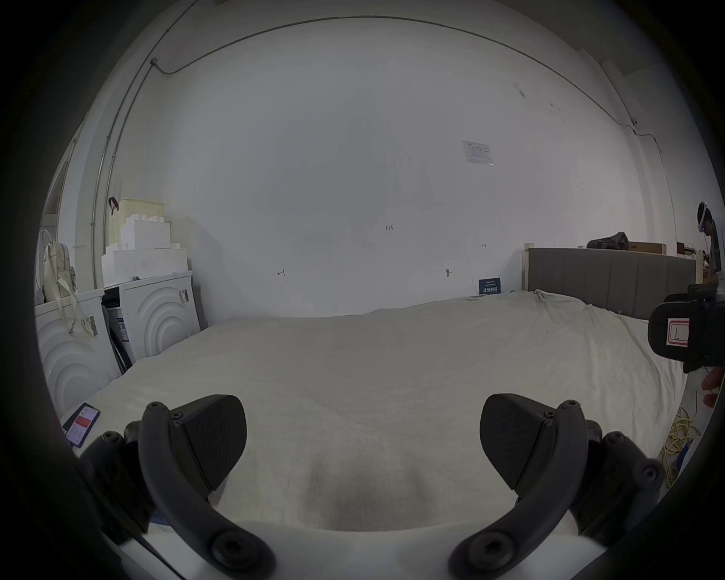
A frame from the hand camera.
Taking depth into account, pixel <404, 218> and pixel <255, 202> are 88.8 cm apart.
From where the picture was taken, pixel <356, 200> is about 113.0 cm away.
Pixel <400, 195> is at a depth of 113.1 cm.
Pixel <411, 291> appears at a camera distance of 121.6 cm.
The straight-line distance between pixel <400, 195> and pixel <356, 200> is 25.2 cm.
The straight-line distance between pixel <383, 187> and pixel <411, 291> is 62.1 cm.
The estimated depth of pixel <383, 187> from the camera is 112.2 cm.
